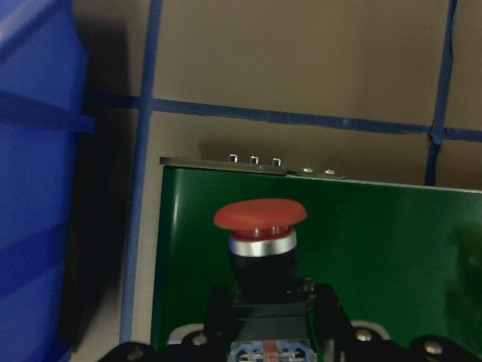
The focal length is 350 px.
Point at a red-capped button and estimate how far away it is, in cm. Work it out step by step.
Position in the image: (261, 218)
Opposite edges: (214, 221), (305, 215)
Size in the image = √((305 - 214)² + (221 - 215)²) = 91 px
Physical size ≈ 4.1 cm
Depth = focal length · physical size / size in the image = 350 · 4.1 / 91 = 15.8 cm
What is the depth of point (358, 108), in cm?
29.1
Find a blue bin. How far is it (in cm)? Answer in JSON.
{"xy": [42, 53], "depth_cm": 20.3}
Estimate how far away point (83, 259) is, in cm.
29.4
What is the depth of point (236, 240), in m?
0.146
